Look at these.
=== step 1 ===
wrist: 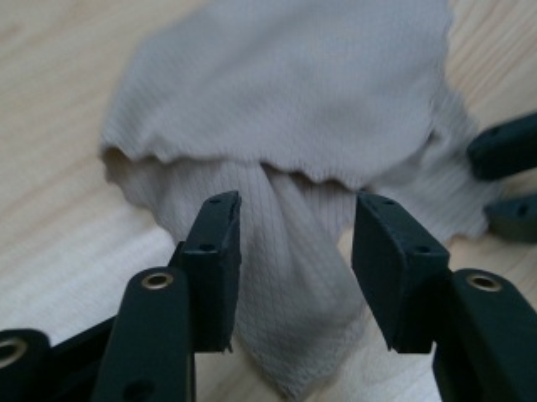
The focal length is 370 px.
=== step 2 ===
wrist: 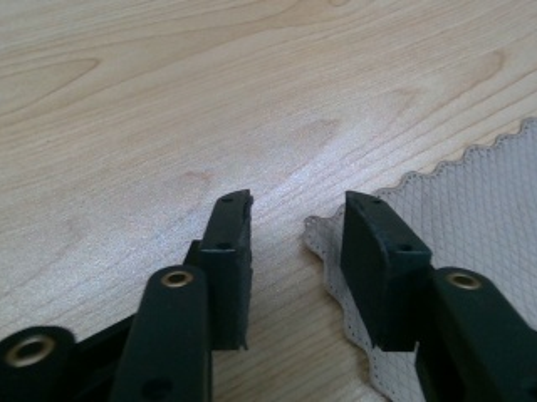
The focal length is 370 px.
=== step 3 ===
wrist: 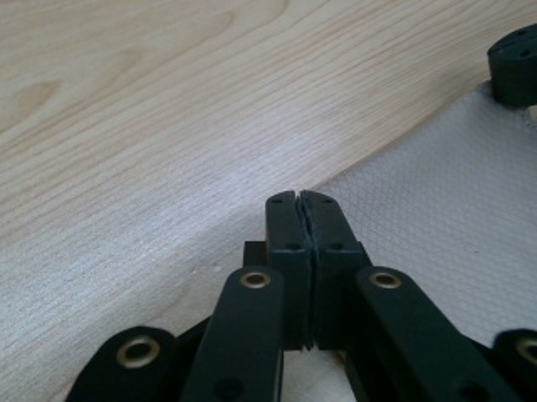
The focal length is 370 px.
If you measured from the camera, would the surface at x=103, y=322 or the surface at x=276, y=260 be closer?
The surface at x=276, y=260
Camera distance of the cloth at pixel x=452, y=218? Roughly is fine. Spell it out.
One hundred twenty-one millimetres
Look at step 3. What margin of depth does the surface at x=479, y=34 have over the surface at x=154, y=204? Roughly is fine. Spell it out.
Sixty-nine millimetres
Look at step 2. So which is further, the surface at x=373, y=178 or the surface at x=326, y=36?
The surface at x=326, y=36
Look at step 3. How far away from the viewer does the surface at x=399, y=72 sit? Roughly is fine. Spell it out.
One hundred sixty-eight millimetres
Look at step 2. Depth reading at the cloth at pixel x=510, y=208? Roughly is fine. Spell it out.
One hundred twenty-five millimetres
